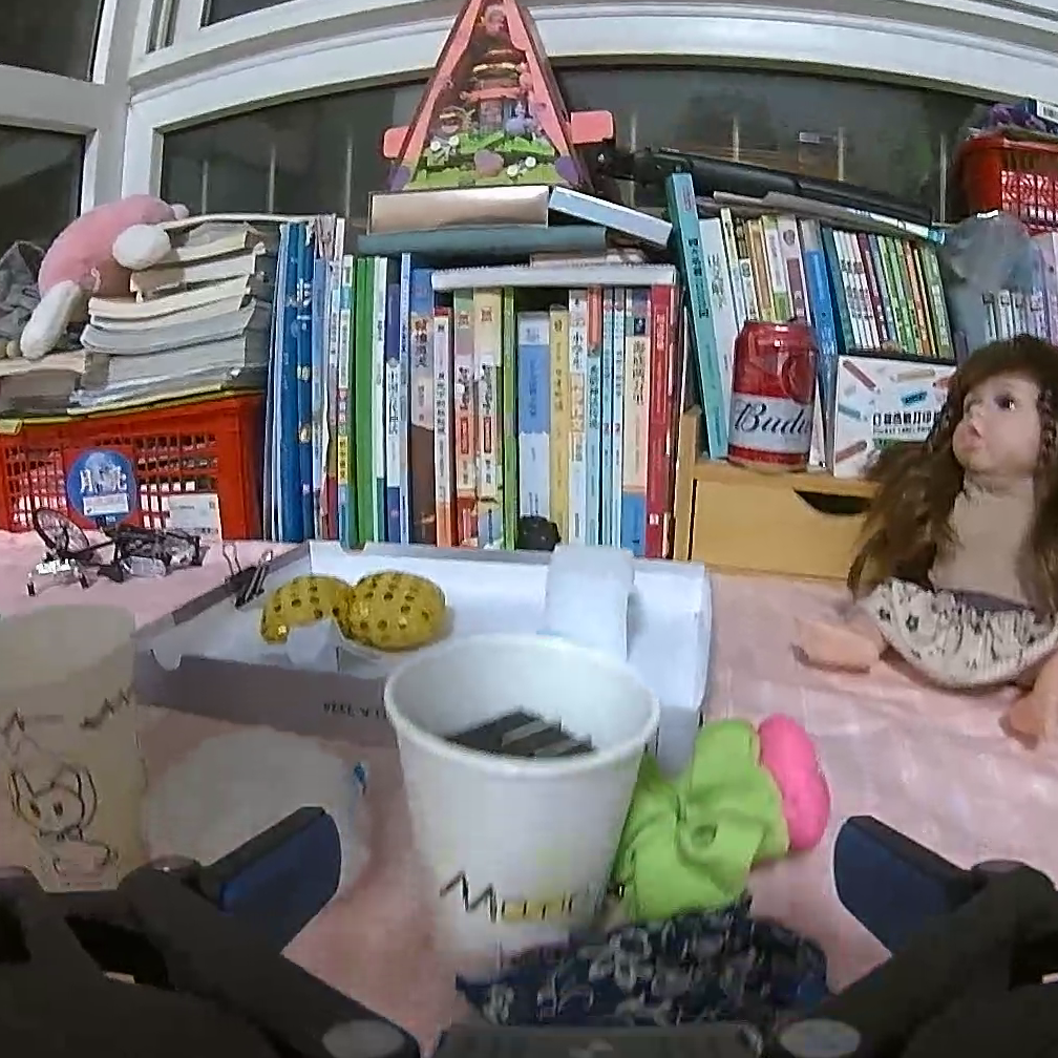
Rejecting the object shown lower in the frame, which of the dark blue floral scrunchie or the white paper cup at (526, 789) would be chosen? The white paper cup
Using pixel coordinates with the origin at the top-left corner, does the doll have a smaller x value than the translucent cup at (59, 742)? No
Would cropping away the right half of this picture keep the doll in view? No
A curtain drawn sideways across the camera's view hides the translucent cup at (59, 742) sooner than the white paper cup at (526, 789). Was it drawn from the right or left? Left
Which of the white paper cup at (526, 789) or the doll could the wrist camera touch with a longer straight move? The doll
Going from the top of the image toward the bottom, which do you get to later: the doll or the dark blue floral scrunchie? The dark blue floral scrunchie
